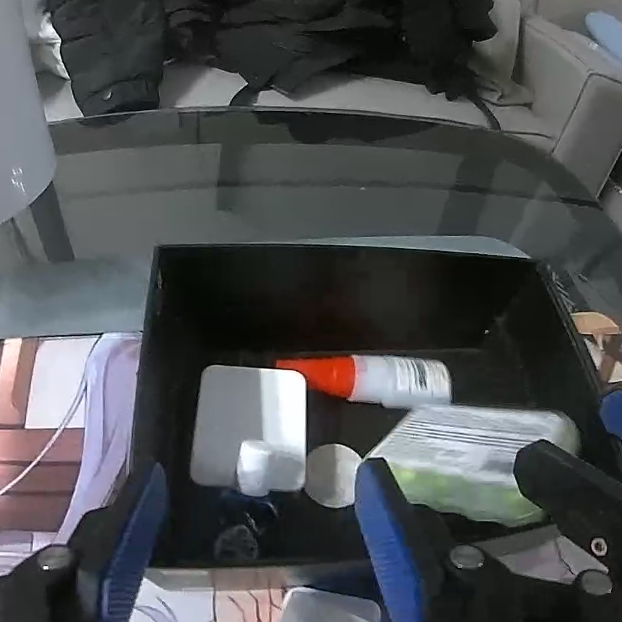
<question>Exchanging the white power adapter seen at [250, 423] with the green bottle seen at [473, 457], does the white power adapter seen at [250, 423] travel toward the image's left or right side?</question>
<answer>Right.</answer>
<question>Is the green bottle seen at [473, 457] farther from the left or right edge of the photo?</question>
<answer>Left.</answer>
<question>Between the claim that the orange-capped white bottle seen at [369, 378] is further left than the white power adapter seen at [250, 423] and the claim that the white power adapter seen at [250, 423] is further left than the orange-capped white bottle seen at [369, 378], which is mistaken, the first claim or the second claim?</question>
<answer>The first claim.</answer>
